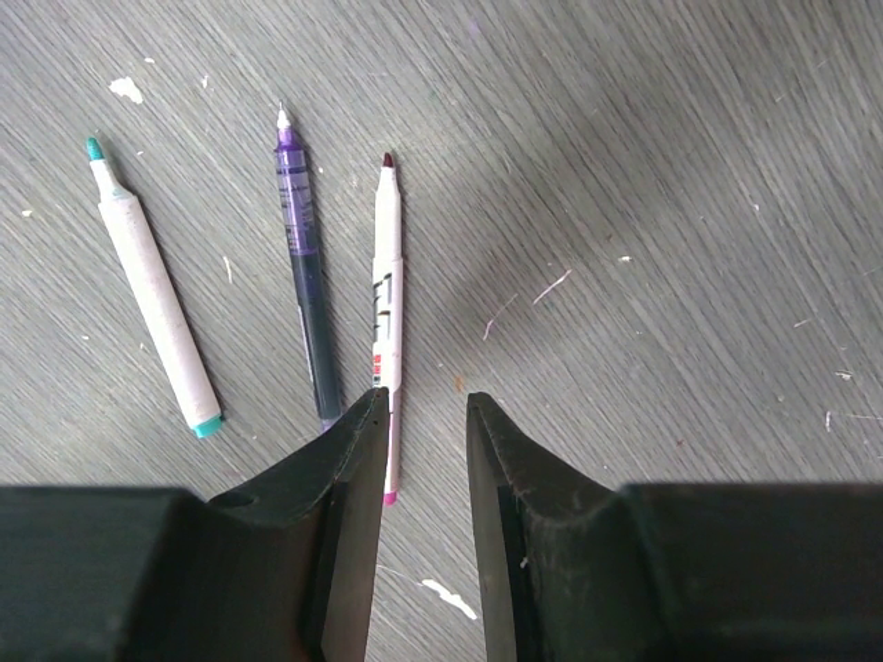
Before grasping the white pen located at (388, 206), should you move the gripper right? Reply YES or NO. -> NO
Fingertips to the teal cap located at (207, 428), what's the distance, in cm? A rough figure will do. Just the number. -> 11
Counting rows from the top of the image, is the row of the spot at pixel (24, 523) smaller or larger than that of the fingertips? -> larger
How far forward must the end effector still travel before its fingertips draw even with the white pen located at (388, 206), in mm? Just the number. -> 60
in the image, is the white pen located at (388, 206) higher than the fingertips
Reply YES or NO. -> YES
